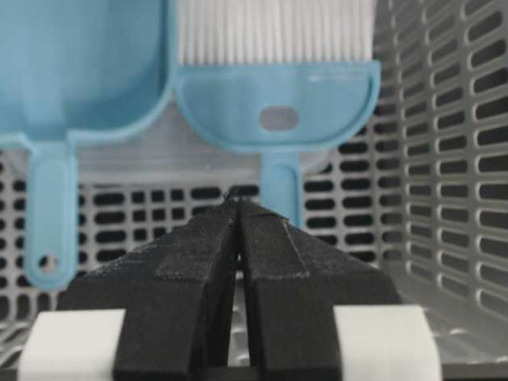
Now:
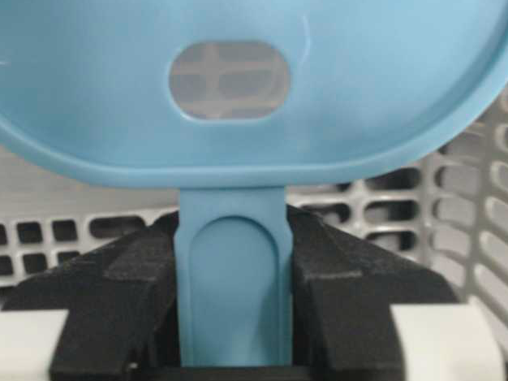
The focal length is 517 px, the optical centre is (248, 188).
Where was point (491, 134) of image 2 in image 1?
[405, 171]
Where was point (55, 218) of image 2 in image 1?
[175, 223]
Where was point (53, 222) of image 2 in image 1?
[173, 227]
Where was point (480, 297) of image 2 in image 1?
[411, 258]
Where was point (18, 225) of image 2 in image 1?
[153, 228]
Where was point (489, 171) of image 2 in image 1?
[406, 189]
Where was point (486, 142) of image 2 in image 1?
[403, 176]
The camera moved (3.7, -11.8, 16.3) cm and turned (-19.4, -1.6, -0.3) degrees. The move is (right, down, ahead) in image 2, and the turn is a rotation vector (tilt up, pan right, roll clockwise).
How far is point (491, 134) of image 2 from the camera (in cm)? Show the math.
Match in image 1: (405, 171)
Lens distortion: small
Corrected for the turn = (405, 171) rotated by (19.4, 1.6, 0.3) degrees = (434, -14)
Disparity in y = -14 - 134 = -148 px
Pixels from centre = -14 - 188 = -202 px
Depth = (focal length * move down - pixels from centre * move ahead) / disparity = (517 * (-11.8) - (-202) * 16.3) / (-148) = (-6100.6 - (-3292.6)) / (-148) = -2808 / (-148) = 19.0 cm
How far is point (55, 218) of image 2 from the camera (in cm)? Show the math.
Match in image 1: (175, 223)
Lens distortion: small
Corrected for the turn = (175, 223) rotated by (19.4, 1.6, 0.3) degrees = (188, 44)
Disparity in y = 44 - 218 = -174 px
Pixels from centre = 44 - 188 = -144 px
Depth = (focal length * move down - pixels from centre * move ahead) / disparity = (517 * (-11.8) - (-144) * 16.3) / (-174) = (-6100.6 - (-2347.2)) / (-174) = -3753.4 / (-174) = 21.6 cm
